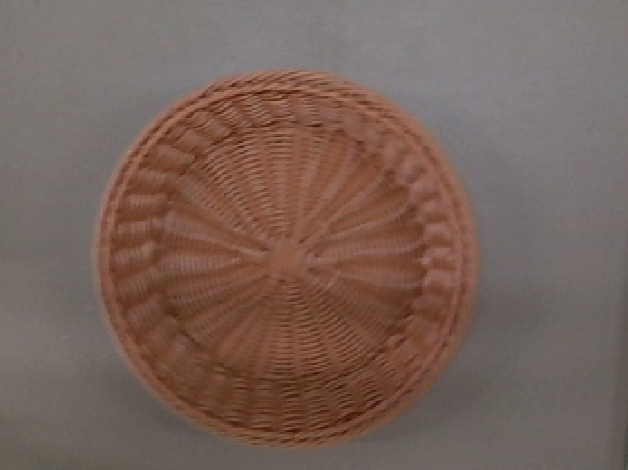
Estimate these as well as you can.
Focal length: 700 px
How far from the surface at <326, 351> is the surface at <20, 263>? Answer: Approx. 273 mm.
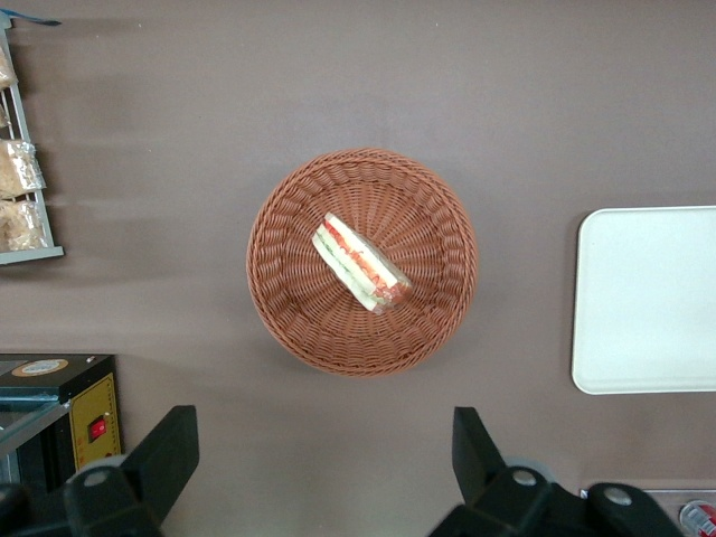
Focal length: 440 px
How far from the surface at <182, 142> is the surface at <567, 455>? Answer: Approx. 713 mm.
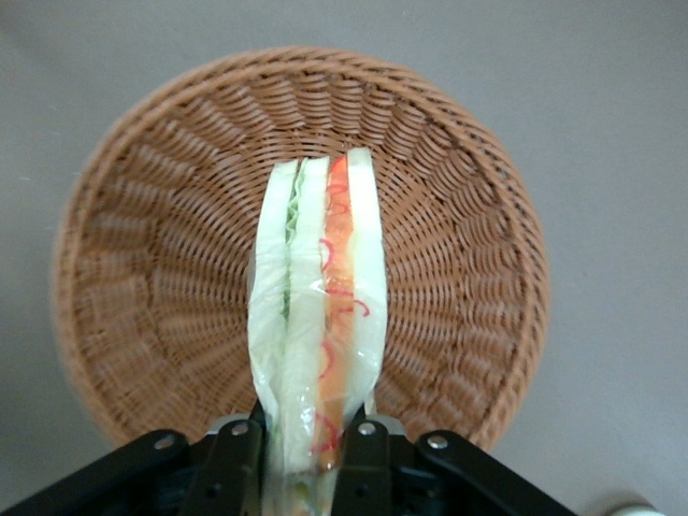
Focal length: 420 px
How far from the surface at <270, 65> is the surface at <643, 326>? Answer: Approx. 317 mm.
